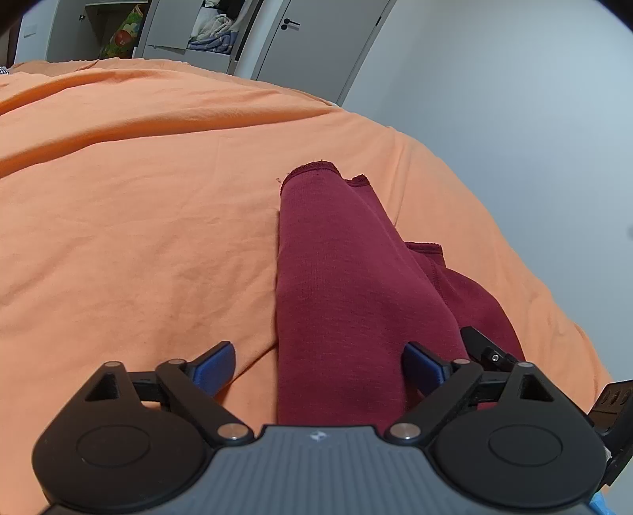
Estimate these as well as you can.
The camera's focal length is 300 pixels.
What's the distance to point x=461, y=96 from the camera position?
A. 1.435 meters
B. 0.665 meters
A
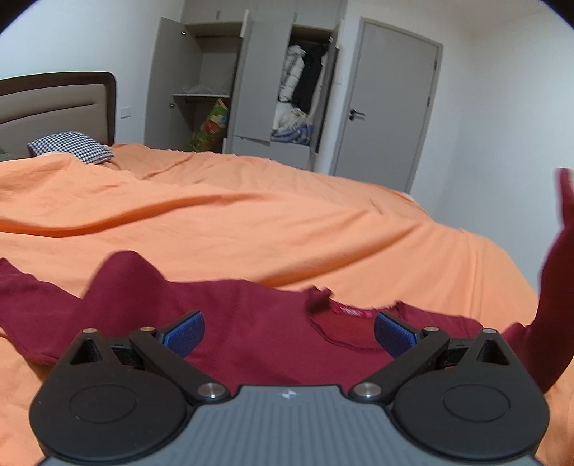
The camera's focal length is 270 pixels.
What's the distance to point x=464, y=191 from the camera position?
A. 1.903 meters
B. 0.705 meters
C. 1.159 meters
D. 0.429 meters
A
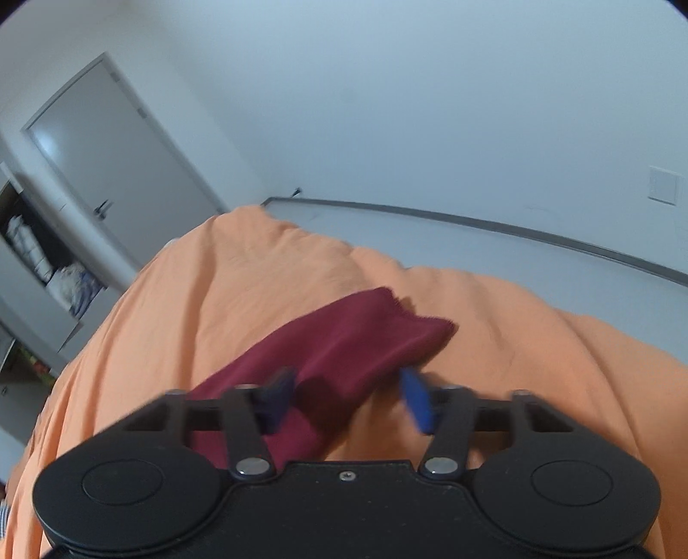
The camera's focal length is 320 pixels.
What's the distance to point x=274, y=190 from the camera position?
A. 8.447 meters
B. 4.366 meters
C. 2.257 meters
C
